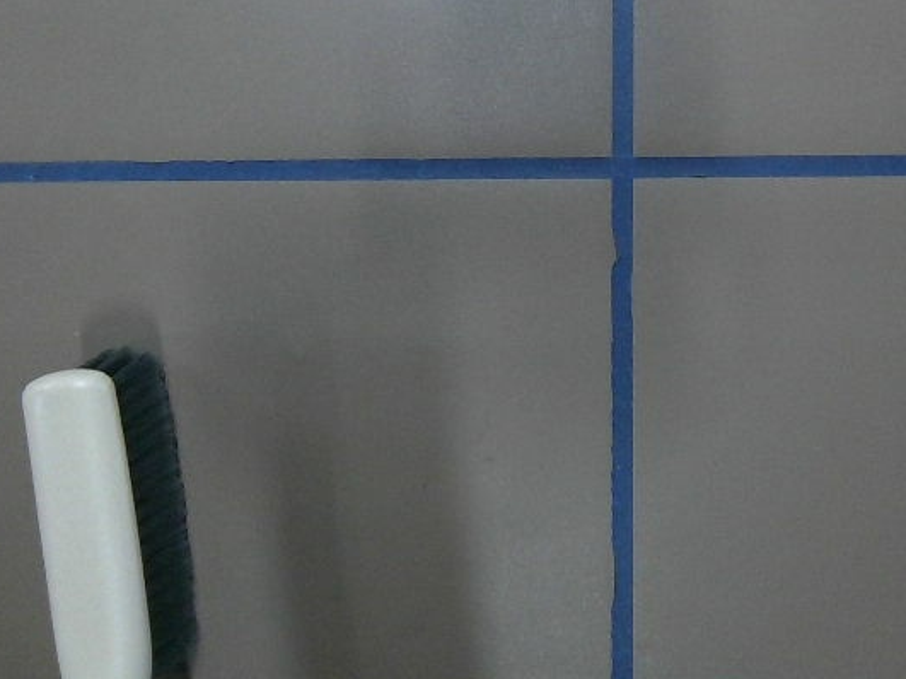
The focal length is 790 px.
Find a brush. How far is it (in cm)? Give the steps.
Position in the image: (99, 420)
Endpoints: (41, 532), (185, 513)
Span in pixels = √((185 − 41)² + (532 − 513)²) = 145 px
Physical span ≈ 6.5 cm
Distance from the camera = focal length × physical span / span in pixels = 790 × 6.5 / 145 = 35.4 cm
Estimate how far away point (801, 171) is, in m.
0.37
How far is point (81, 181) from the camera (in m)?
0.38
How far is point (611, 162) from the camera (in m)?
0.37
